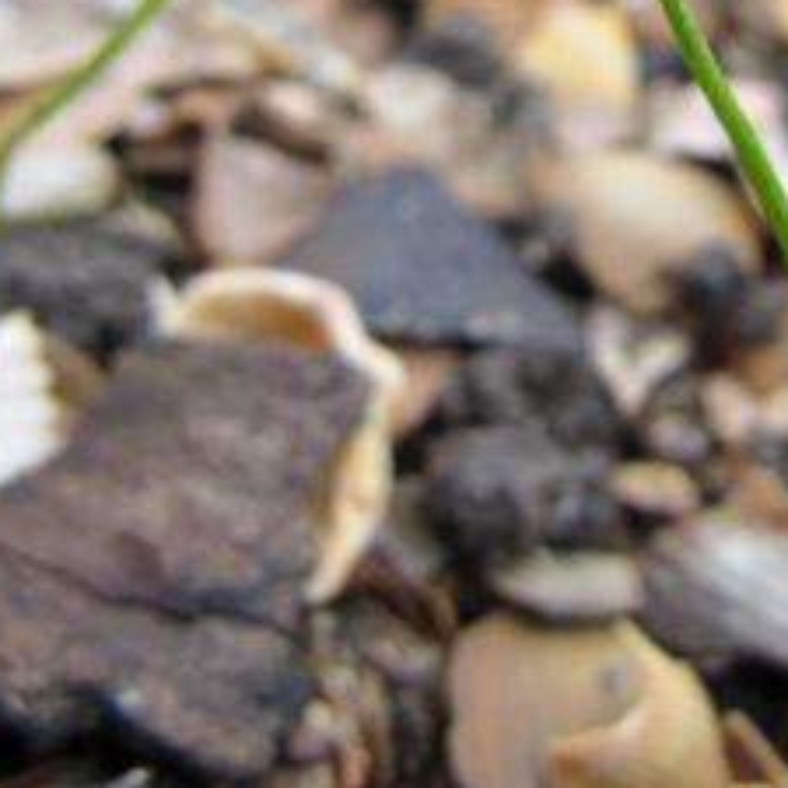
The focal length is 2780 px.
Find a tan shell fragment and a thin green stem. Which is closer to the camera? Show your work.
Tan shell fragment: at (351, 344), depth ≈ 10.9 cm
Thin green stem: at (779, 225), depth ≈ 8.9 cm
Depths: 8.9 < 10.9
Answer: thin green stem
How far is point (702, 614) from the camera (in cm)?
10.7
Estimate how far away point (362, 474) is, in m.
0.10
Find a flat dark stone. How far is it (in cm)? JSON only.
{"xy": [429, 267], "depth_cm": 11.7}
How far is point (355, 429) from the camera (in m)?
0.11
